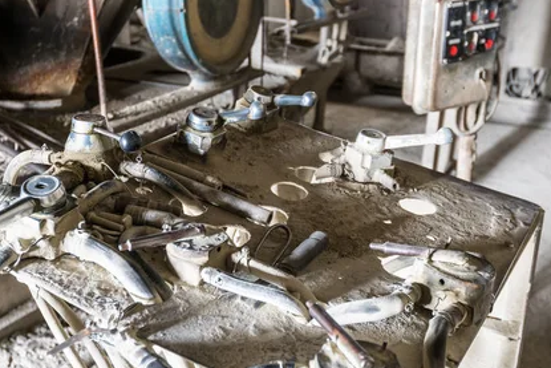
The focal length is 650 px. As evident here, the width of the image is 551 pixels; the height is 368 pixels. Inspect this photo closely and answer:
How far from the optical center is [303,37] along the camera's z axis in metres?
4.17

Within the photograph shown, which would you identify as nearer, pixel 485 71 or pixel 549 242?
pixel 485 71

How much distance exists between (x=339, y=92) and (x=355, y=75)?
0.18 meters

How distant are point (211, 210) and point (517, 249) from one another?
0.49 m

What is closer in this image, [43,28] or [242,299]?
[242,299]

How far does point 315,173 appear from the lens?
1.20 metres

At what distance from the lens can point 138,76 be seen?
9.81ft

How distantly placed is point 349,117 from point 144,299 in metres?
3.69

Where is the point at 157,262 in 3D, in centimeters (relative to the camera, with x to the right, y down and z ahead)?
(-16, 11, 90)

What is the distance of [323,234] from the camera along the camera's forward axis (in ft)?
3.27

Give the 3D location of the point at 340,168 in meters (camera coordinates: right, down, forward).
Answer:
(0.12, -0.03, 1.22)

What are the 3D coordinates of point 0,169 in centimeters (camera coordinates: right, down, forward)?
(-80, -4, 189)

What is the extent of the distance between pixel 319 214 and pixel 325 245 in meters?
0.12

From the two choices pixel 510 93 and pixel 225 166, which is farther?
pixel 510 93

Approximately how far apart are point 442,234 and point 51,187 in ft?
2.00

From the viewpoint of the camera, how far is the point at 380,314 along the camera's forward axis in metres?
0.78

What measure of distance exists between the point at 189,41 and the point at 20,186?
144 centimetres

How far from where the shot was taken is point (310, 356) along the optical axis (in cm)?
76

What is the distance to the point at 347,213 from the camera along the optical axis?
1.11 m

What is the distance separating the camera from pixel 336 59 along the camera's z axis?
3.57 meters

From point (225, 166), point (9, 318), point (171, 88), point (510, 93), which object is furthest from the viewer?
point (510, 93)

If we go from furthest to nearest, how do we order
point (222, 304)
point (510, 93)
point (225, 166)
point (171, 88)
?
point (510, 93)
point (171, 88)
point (225, 166)
point (222, 304)

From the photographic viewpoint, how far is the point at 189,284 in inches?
34.1
